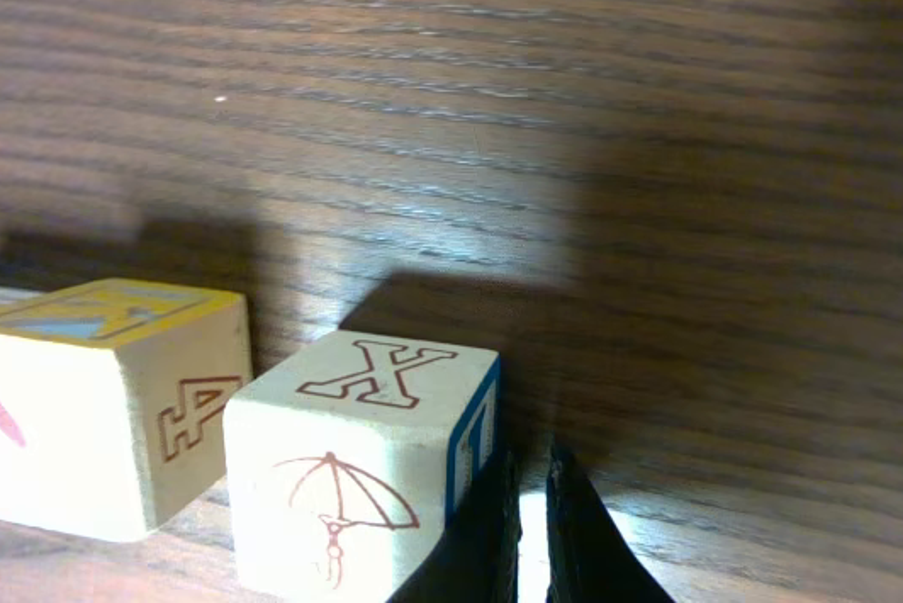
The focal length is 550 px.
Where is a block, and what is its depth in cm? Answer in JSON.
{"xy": [117, 371], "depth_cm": 7.5}
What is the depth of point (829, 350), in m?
0.083
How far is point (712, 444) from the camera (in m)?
0.091
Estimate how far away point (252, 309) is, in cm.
10.0
